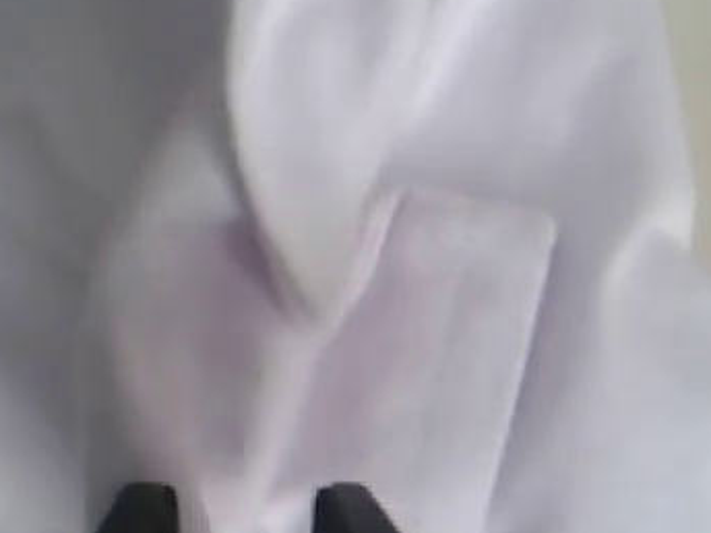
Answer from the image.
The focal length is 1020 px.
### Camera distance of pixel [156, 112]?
Its depth is about 19.8 cm.

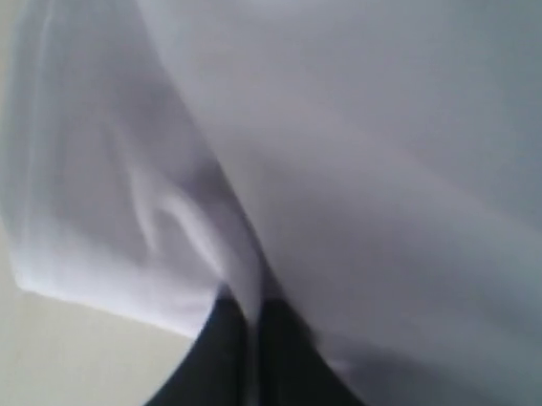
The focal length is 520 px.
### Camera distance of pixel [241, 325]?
Its depth is about 10.3 cm.

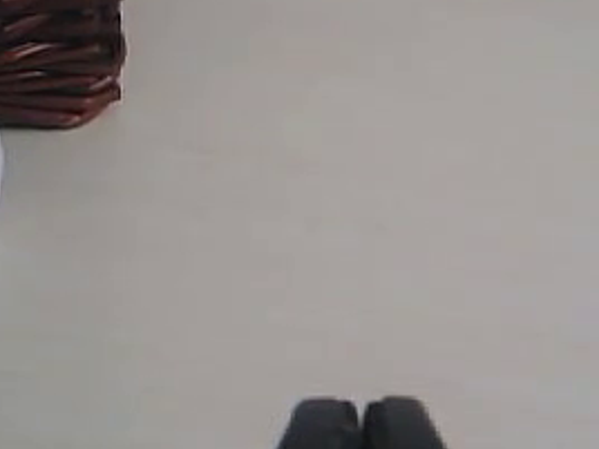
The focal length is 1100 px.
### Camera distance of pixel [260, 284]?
Its depth is about 41.5 cm.

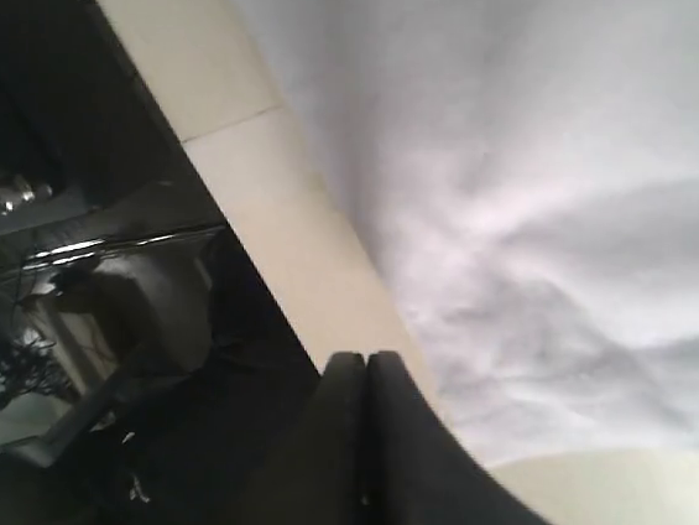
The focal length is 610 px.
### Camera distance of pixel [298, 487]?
Its depth is about 7.4 cm.

